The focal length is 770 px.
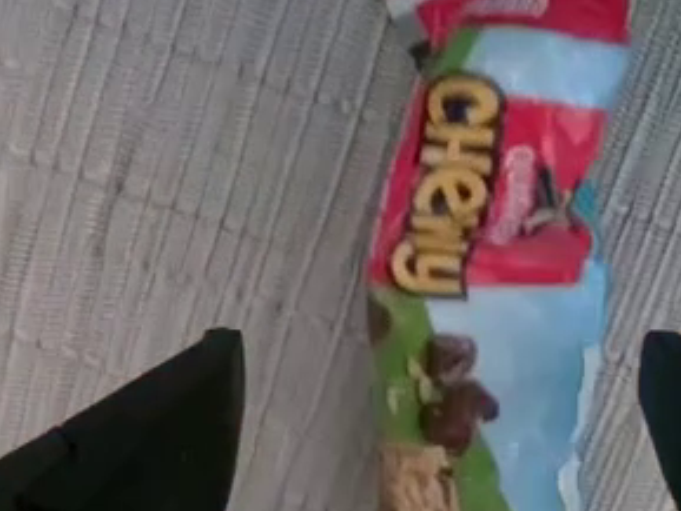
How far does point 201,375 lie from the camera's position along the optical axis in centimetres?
8.9

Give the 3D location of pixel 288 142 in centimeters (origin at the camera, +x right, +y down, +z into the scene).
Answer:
(-0.8, -1.9, 12.4)

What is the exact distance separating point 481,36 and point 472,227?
25mm

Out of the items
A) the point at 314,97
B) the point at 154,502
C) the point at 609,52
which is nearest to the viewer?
the point at 154,502

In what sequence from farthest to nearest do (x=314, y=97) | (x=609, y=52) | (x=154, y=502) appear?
(x=314, y=97), (x=609, y=52), (x=154, y=502)

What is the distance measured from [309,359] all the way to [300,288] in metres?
0.012

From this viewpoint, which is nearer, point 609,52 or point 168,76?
point 609,52

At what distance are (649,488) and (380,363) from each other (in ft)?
0.191

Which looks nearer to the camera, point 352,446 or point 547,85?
point 547,85

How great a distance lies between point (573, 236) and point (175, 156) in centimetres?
6.4

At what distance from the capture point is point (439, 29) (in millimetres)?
109

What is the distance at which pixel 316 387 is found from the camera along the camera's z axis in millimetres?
130

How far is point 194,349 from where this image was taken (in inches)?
3.85

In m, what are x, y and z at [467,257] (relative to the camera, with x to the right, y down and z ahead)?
(0.018, 0.000, 0.104)

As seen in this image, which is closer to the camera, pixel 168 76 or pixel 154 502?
pixel 154 502

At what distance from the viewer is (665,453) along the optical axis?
9.8 cm

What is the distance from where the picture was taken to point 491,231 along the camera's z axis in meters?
0.103

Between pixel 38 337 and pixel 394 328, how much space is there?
0.206 ft

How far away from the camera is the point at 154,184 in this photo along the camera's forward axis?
12.6 cm

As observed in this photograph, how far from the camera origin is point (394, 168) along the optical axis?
106 mm

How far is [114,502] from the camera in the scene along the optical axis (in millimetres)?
65

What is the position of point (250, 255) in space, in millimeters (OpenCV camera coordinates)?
(-15, 0, 127)

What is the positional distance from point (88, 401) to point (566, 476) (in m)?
0.079
